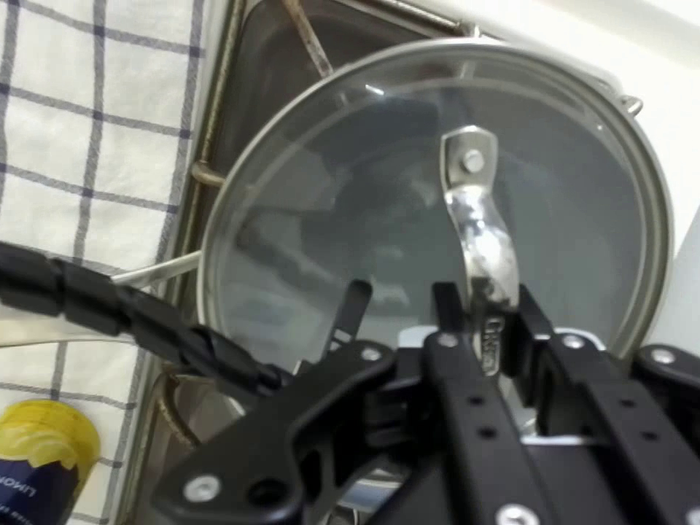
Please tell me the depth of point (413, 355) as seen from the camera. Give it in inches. Roughly 5.1 inches
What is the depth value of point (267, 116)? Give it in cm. Roughly 27.8 centimeters
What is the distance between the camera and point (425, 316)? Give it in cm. Roughly 22.1 centimeters
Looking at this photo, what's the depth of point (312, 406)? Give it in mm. Roughly 102 millimeters
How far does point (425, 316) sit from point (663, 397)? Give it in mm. Roughly 116 millimeters
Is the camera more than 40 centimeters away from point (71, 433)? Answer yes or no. No
